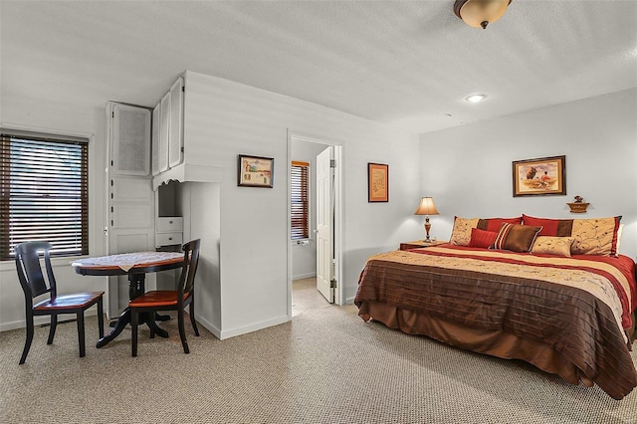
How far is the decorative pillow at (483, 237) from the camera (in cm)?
397.9
